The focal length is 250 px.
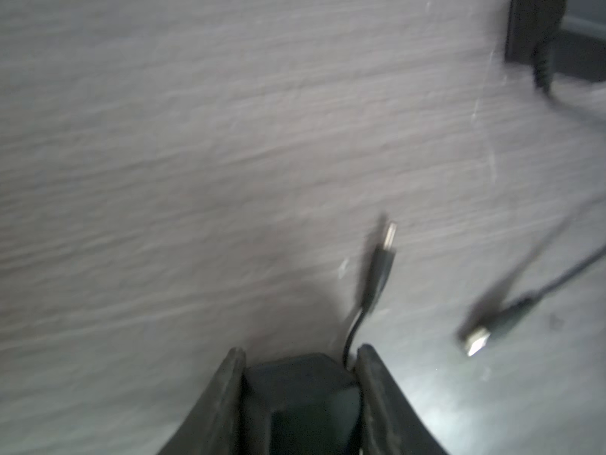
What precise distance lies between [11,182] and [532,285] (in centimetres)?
22.3

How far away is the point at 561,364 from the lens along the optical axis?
0.12 m

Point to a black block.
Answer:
(299,393)

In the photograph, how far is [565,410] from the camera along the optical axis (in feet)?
0.39

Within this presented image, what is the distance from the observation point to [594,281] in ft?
0.40

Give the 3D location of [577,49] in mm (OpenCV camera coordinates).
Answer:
(114, -69, 105)

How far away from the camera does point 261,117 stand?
108 mm

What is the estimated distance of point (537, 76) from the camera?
0.11 m

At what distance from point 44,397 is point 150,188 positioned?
0.08 meters

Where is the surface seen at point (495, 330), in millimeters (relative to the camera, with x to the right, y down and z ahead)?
(79, 39, 108)

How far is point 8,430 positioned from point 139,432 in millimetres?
46

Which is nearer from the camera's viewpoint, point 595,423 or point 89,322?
point 89,322

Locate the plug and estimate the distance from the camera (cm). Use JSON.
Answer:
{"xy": [378, 264], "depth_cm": 10.7}

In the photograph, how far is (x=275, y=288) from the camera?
10.6 cm

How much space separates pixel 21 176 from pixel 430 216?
169 mm

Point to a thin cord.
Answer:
(350, 338)

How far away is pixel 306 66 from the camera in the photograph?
0.11 metres

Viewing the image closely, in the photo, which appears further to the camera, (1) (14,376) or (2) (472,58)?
(2) (472,58)

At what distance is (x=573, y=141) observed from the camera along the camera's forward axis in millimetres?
123
